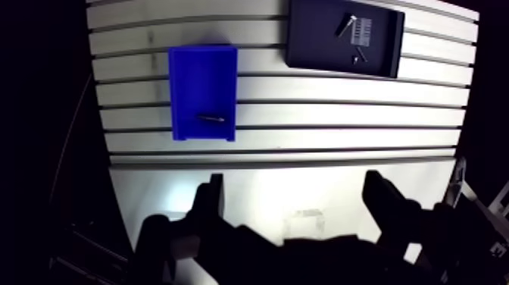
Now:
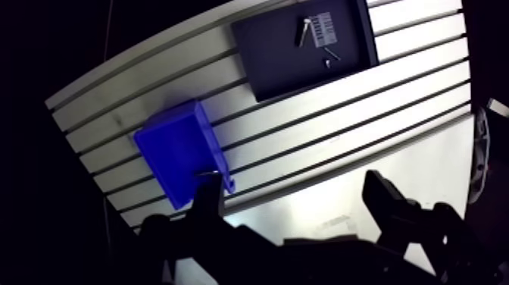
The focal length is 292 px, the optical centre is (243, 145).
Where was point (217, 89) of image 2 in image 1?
[253, 45]
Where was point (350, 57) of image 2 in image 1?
[374, 63]
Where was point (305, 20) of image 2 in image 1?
[352, 17]
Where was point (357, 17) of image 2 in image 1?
[391, 34]
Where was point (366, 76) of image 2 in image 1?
[380, 86]
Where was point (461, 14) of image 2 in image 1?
[471, 69]
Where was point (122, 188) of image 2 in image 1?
[120, 107]
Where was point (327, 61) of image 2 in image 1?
[355, 58]
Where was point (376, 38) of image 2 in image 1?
[401, 57]
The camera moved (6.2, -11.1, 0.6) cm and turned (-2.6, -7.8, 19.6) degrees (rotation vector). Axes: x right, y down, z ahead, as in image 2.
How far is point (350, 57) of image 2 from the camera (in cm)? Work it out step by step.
Match in image 1: (374, 63)
Lens distortion: too large to triangulate
Depth by eye ≈ 43.3 cm
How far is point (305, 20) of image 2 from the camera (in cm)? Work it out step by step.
Match in image 1: (352, 17)
Lens distortion: too large to triangulate
Depth by eye ≈ 39.0 cm
